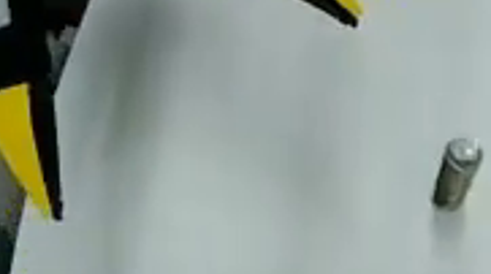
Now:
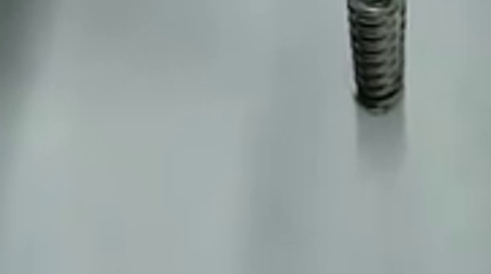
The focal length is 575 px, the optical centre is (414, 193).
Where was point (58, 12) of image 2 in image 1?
[193, 93]
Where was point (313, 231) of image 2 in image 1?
out of view
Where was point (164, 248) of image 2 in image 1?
out of view
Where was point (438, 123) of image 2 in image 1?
[485, 227]
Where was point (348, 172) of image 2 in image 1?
[424, 256]
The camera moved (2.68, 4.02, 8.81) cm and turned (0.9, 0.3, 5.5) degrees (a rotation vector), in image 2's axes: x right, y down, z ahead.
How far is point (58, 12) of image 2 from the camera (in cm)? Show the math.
Match in image 1: (193, 93)
Lens distortion: too large to triangulate
Estimated depth ≈ 20.3 cm
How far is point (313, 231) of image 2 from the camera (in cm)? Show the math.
Match in image 1: out of view, so can't triangulate
Estimated depth ≈ 17.2 cm
